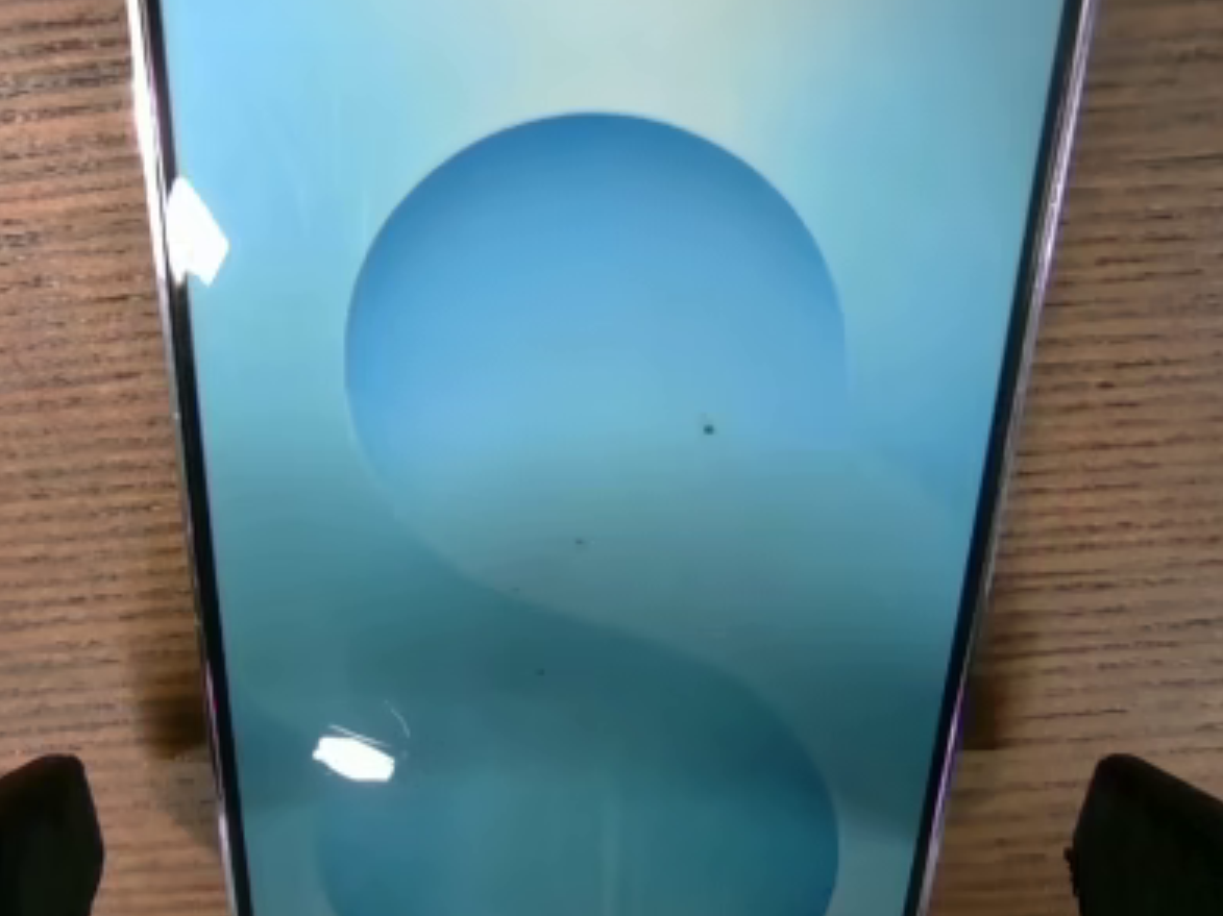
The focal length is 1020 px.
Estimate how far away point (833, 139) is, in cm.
7.9
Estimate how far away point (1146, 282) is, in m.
0.09
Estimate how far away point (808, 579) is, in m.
0.09
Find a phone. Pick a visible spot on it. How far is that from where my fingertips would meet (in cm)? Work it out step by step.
Where the fingertips would meet: pixel (586, 812), depth: about 9.5 cm
Phone: pixel (605, 148), depth: about 7.9 cm
Ahead = object depth - fingertip depth = 7.9 - 9.5 = -1.6 cm
Right of the fingertips: about 0.2 cm
Down from the fingertips: about -5.8 cm
Straight-line distance = sqrt(ahead^2 + right^2 + down^2) = sqrt((-1.6)^2 + 0.2^2 + (-5.8)^2) = 6.0 cm
